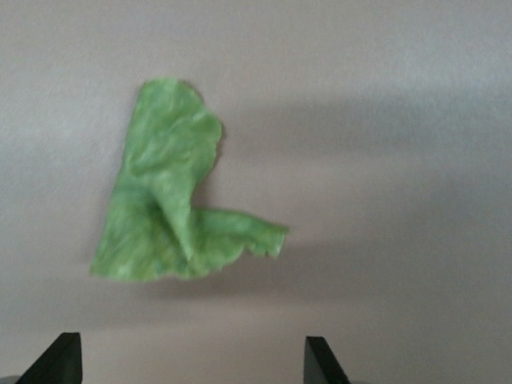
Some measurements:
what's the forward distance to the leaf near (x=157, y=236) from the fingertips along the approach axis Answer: 46 mm
